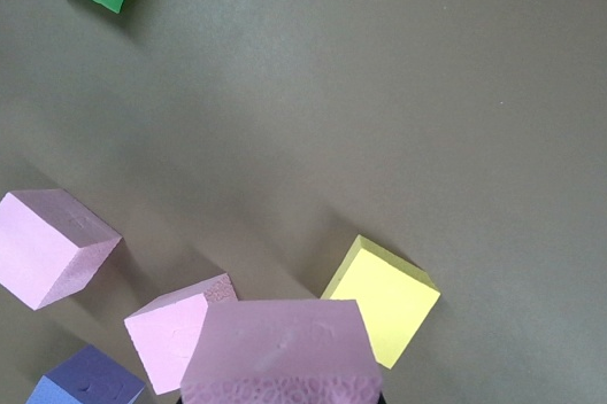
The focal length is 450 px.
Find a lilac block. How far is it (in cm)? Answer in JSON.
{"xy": [39, 245], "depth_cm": 30.5}
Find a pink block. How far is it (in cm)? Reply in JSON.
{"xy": [281, 399], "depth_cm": 12.4}
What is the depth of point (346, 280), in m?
0.291
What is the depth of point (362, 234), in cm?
34.7
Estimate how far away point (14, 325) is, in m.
0.384
